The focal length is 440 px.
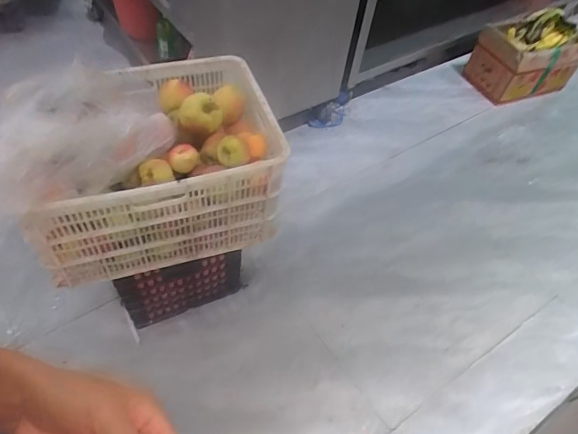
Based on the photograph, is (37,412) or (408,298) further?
(408,298)

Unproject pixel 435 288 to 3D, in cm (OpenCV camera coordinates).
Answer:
(49.0, 24.2, 151.3)

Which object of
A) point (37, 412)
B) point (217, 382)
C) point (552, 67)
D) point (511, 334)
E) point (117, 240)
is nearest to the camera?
point (37, 412)

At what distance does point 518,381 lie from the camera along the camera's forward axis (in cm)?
134.0

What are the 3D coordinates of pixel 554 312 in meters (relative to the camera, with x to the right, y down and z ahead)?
(0.863, 0.313, 1.494)

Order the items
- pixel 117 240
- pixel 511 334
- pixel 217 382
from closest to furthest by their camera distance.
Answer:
pixel 117 240 < pixel 217 382 < pixel 511 334

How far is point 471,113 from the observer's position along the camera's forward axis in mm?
1898

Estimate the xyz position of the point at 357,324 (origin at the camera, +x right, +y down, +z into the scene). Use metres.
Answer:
(0.215, 0.341, 1.405)

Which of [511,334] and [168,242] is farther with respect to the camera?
[511,334]

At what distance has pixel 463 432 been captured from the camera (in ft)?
4.005

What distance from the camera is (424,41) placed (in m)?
1.758

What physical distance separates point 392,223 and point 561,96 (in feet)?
4.135

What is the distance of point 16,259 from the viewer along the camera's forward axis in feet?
5.689

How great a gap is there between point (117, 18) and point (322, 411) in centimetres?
209.2

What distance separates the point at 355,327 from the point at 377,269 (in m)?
0.236

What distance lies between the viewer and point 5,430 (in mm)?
278

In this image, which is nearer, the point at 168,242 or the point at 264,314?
the point at 168,242

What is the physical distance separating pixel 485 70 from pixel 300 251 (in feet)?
4.252

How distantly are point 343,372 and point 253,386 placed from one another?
27.1cm

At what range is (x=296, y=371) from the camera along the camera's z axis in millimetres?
1294

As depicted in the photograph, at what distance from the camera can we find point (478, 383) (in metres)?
1.317

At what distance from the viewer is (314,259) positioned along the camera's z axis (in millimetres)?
1517

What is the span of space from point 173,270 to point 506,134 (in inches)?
58.48
